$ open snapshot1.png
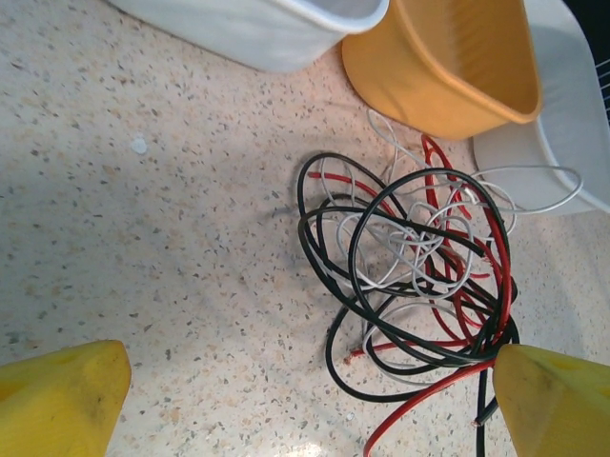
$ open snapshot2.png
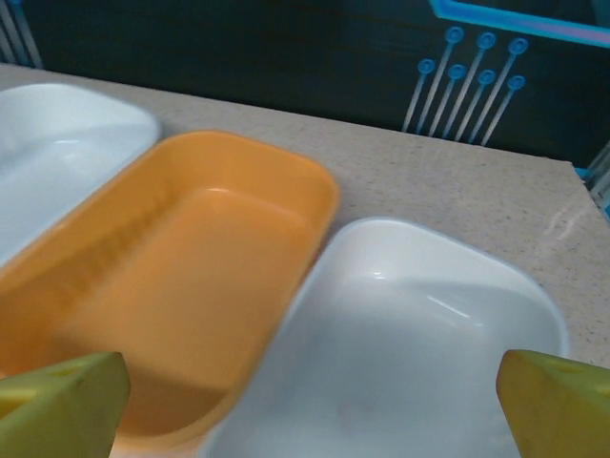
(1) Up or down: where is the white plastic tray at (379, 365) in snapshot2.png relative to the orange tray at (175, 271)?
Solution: Down.
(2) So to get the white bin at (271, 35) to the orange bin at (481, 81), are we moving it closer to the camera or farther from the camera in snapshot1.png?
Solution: Farther.
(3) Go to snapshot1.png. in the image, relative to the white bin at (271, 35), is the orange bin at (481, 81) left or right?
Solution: Right.
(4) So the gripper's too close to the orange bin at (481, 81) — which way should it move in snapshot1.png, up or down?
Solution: Down.
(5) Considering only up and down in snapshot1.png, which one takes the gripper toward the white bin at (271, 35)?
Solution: Up.
